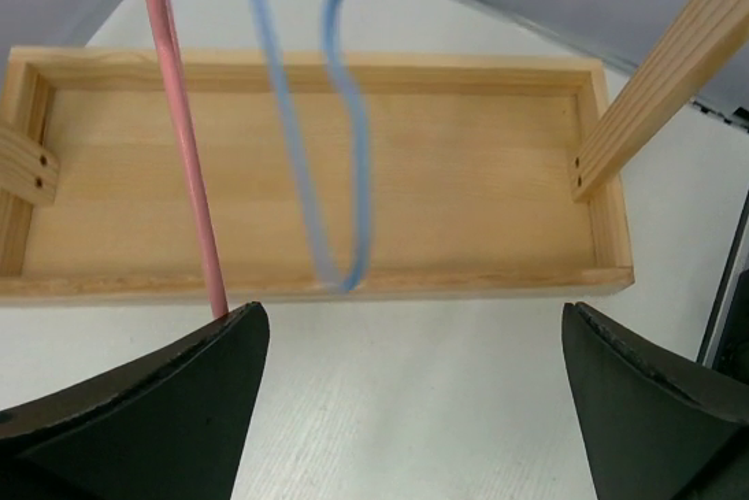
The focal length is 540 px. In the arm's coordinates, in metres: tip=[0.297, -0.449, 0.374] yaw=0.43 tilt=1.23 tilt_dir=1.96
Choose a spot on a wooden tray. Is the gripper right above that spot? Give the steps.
Wooden tray: at (474, 133)
Where the gripper would land: (392, 402)
Error right in the picture ≈ 0.075 m
Error up in the picture ≈ 0.269 m
Picture right, in the arm's axes = (cos(yaw), sin(yaw)) = (cos(0.43), sin(0.43)) = (0.909, 0.417)
Picture up, in the arm's axes = (-sin(yaw), cos(yaw)) = (-0.417, 0.909)
Move = error right × picture right + error up × picture up = 0.075 × (0.909, 0.417) + 0.269 × (-0.417, 0.909) = (-0.044, 0.276) m
Goal = tip + move = (0.297, -0.449) + (-0.044, 0.276) = (0.253, -0.173) m
Length of the move = √((-0.044)² + 0.276²) = 0.279 m
Lined up (within 0.02 m)? 0.279 ≥ 0.02, so no
